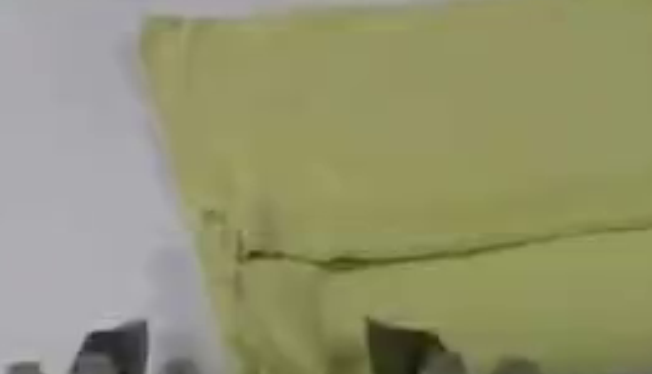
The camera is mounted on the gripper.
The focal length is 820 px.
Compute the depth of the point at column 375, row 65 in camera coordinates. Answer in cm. 42 centimeters.
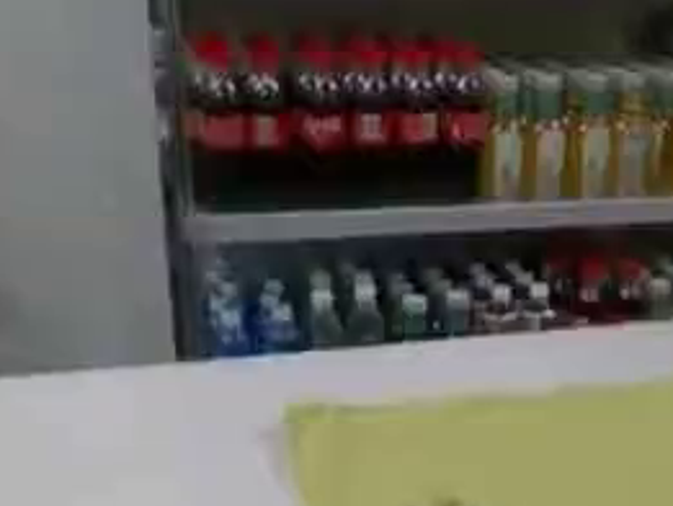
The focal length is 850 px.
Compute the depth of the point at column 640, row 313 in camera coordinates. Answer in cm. 142 centimeters.
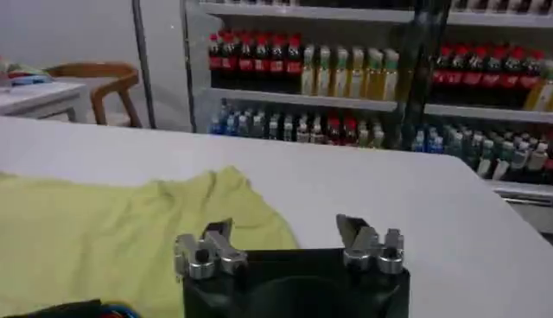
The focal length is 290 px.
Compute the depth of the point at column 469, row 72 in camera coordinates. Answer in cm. 118 centimeters.
